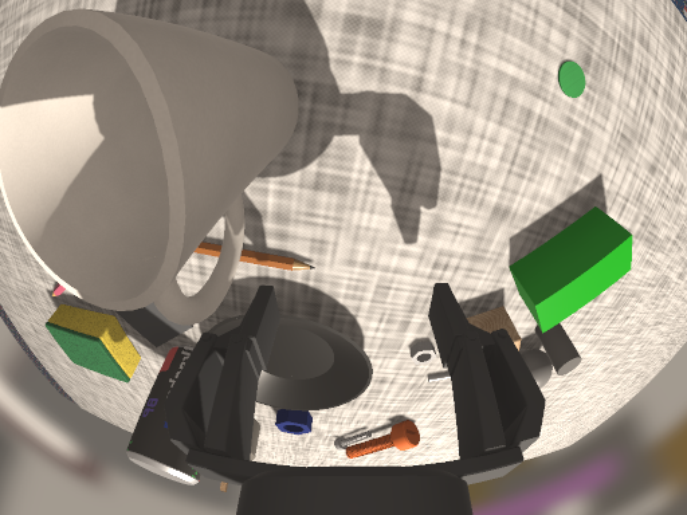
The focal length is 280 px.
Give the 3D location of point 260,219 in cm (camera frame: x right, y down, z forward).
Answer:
(-4.9, -2.3, 16.3)

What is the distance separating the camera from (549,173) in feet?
0.46

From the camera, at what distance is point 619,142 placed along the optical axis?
120 millimetres

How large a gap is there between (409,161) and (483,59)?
0.232ft

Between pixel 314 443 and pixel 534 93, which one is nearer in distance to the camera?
pixel 534 93

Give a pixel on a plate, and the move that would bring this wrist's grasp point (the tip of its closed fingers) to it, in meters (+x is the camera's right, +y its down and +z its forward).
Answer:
(309, 366), offset (-0.036, 0.073, 0.092)

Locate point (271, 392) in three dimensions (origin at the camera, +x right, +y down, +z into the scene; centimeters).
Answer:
(-7.0, 13.1, 24.9)

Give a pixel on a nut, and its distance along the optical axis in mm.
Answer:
[421, 349], 216 mm

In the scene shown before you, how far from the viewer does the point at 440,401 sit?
0.946 feet

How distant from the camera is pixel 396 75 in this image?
11.7cm

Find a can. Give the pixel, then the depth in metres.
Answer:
(154, 427), 0.158 metres

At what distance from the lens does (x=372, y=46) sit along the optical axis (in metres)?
0.11

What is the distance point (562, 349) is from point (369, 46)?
0.845 feet

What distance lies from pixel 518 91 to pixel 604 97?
0.244 ft

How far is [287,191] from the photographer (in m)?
0.15

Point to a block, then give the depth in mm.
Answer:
[573,267], 139 mm

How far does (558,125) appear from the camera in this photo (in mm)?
123

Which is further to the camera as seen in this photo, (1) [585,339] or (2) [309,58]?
(1) [585,339]

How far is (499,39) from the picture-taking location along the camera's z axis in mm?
100

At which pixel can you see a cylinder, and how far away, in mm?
(558, 349), 184 mm

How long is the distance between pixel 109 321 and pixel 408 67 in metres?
0.32

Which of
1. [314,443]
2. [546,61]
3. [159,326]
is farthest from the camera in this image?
[314,443]

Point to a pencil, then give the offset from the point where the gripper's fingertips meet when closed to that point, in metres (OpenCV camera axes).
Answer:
[256,258], offset (-0.058, -0.023, 0.023)
